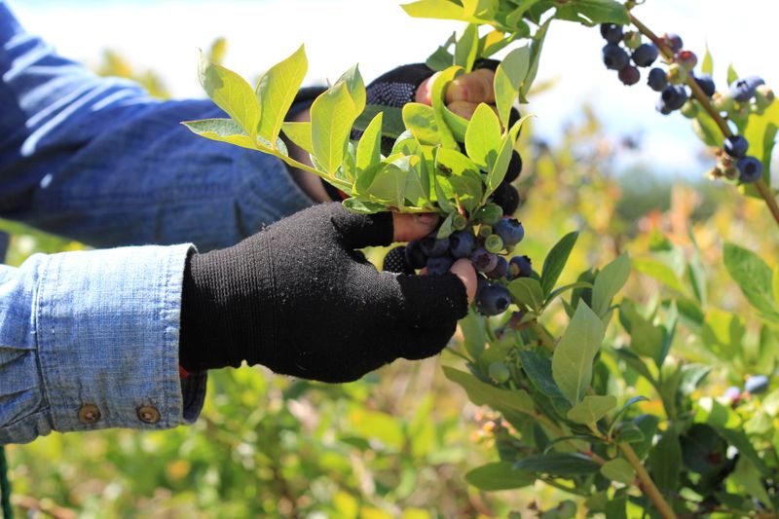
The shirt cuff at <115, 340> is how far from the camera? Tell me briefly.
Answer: Close to 74.7 cm.
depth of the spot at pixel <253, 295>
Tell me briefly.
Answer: 71.9 cm.
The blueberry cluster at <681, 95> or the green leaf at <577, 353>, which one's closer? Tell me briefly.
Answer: Closer: the green leaf
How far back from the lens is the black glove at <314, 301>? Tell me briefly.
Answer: It's about 71.2 cm away.
